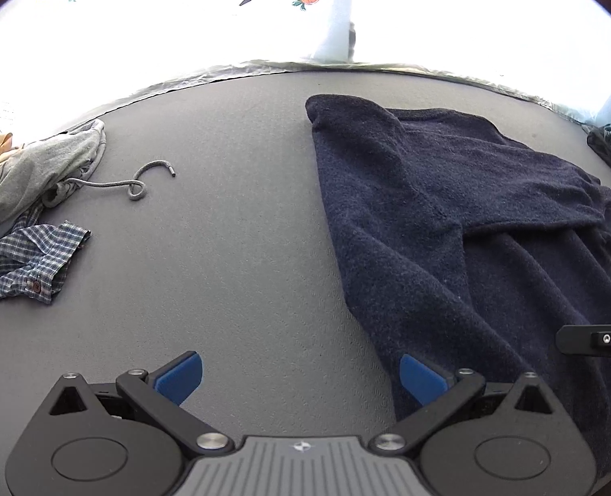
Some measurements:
[request] What's the camera depth reading for the grey mat located at (228, 272) in centimetres? Round it. Return JSON.
[reply] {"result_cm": 25}
[request] Distance of the navy sweater located at (442, 231) from camera < 40 centimeters? Return JSON.
[reply] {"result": true}
[request] which is nearer, the spot at pixel (536, 183) or the spot at pixel (479, 145)
Return JSON.
[reply] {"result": "spot at pixel (536, 183)"}
[request] Compared with the spot at pixel (83, 414), is the spot at pixel (138, 312) farther from the camera? Return JSON.
[reply] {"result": true}
[request] Could you figure out which of the spot at pixel (139, 477) and the spot at pixel (484, 211) is farther away? Return JSON.
[reply] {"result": "spot at pixel (484, 211)"}
[request] Depth of the spot at pixel (313, 210) from the viewer in centimetres? Round it. Return JSON.
[reply] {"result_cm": 29}
[request] So how far is the navy sweater located at (442, 231) from the grey mat located at (228, 272) in centimetres? Round it. Return JSON.
[reply] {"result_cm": 19}
